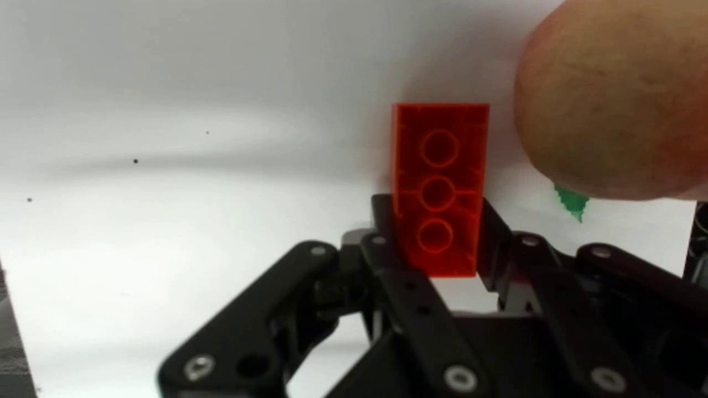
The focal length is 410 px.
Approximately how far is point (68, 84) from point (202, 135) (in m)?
0.050

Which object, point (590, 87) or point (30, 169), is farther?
point (30, 169)

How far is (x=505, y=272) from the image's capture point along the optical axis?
5.10 inches

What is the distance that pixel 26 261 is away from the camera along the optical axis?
0.166 meters

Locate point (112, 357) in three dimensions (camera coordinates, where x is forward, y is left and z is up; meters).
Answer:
(0.180, 0.108, -0.070)

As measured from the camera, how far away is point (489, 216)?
14.8cm

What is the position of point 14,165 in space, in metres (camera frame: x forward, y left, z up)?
(0.156, 0.131, 0.013)

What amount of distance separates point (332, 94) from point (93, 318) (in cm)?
14.0

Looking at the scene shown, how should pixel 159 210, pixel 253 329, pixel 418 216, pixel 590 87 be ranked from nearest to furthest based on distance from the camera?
pixel 253 329
pixel 590 87
pixel 418 216
pixel 159 210

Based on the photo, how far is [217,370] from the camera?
0.253ft

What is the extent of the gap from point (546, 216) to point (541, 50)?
7.8 cm

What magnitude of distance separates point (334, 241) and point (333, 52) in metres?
0.076

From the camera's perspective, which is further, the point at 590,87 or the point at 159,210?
the point at 159,210

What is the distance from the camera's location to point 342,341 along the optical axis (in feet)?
0.614

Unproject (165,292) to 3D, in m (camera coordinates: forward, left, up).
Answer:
(0.174, 0.082, -0.039)

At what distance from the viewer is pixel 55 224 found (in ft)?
0.535

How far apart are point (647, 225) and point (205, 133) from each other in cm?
19.4

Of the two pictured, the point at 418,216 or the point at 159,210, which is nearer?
the point at 418,216

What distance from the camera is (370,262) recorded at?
0.114 m

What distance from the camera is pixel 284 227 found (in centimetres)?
17.0

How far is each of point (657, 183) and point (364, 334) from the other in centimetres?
12.8

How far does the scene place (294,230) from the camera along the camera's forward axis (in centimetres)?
17.1

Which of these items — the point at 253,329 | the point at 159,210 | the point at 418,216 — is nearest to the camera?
the point at 253,329
